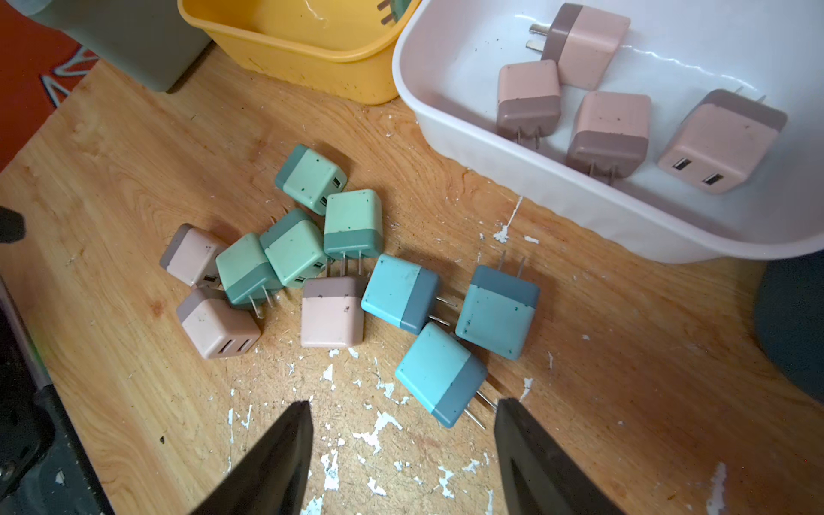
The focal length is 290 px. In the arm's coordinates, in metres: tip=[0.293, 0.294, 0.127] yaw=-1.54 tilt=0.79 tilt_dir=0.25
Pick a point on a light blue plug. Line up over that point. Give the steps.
Light blue plug: pixel (438, 372)
Where the gripper would land: (435, 385)
Error right in the picture ≈ 0.002 m
Error up in the picture ≈ 0.007 m
Picture right, in the arm's axes = (cos(yaw), sin(yaw)) = (cos(-1.54), sin(-1.54)) = (0.031, -1.000)
Picture up, in the arm's axes = (-sin(yaw), cos(yaw)) = (1.000, 0.031)
Move = error right · picture right + error up · picture up = 0.002 · (0.031, -1.000) + 0.007 · (1.000, 0.031) = (0.007, -0.002) m
New position = tip + move = (0.293, 0.294) + (0.007, -0.002) = (0.300, 0.292) m
Length of the move = √(0.007² + (-0.002)²) = 0.007 m
Lined up to begin with (within 0.02 m)? 0.007 < 0.02, so yes
